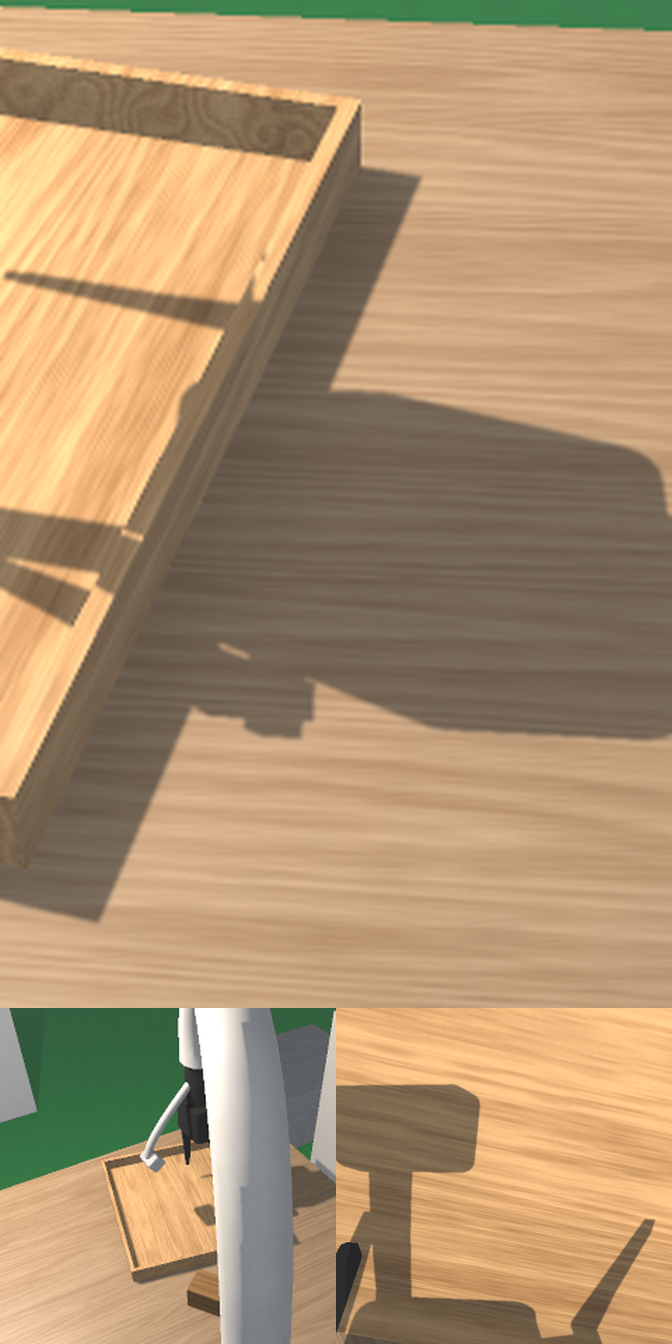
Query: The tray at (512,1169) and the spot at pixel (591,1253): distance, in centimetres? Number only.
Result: 5.9
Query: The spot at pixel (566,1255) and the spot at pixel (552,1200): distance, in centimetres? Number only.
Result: 3.3
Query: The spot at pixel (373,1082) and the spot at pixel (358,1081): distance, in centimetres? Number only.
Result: 0.5
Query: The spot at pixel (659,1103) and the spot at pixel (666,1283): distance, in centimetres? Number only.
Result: 9.7
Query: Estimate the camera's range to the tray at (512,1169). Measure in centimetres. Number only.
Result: 14.9
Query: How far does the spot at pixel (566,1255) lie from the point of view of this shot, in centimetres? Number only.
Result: 17.6
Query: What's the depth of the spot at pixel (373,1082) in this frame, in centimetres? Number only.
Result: 13.3
